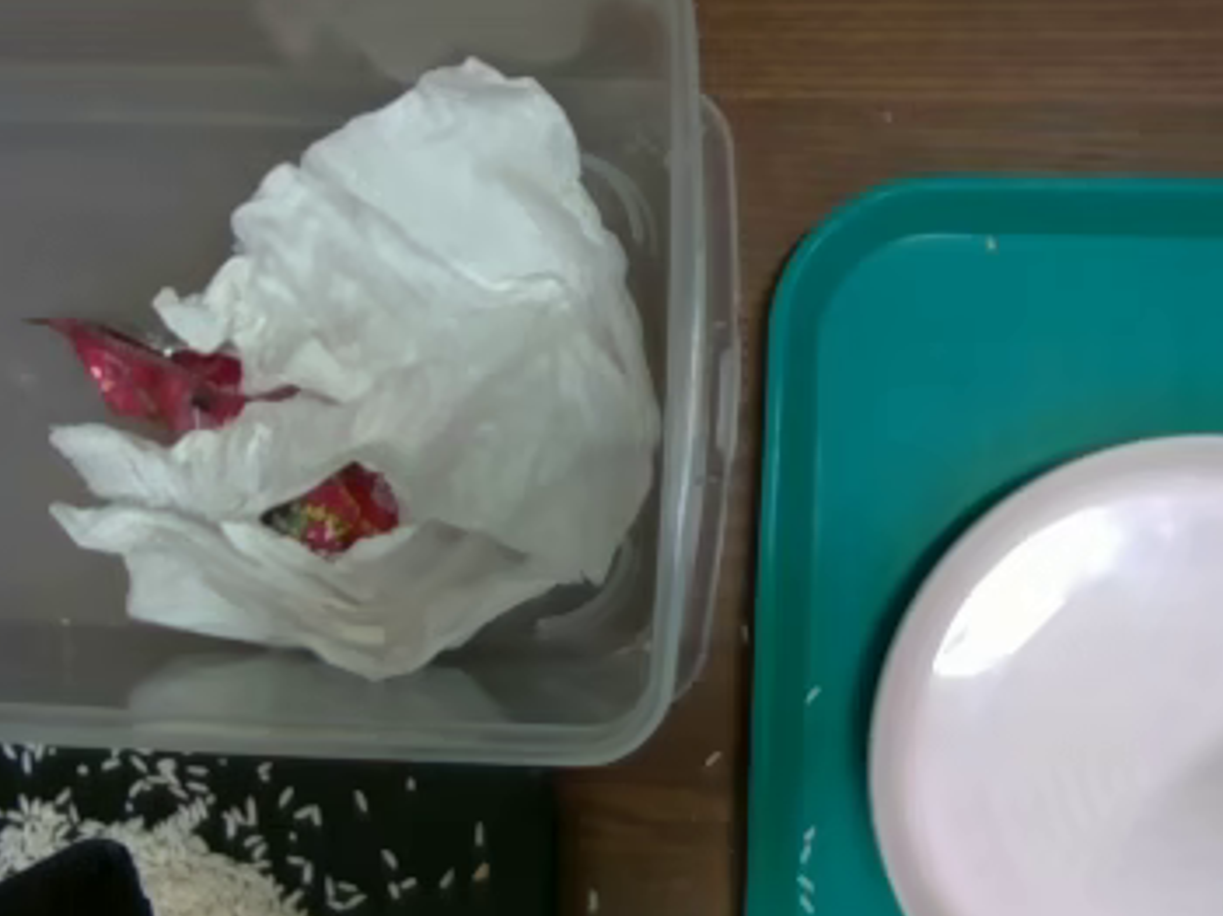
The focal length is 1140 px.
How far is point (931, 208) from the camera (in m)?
0.333
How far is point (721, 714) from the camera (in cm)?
34.7
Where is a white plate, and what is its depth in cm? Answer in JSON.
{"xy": [1207, 687], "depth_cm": 32.8}
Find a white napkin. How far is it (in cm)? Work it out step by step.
Position in the image: (417, 295)
Edges: (126, 564), (623, 259)
Span in pixels = sqrt((623 - 126)**2 + (564 - 259)**2) = 583 px
Actual span ~ 15.9 cm
Depth = focal length * actual span / span in pixels = 1140 * 15.9 / 583 = 31.1 cm
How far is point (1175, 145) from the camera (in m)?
0.339
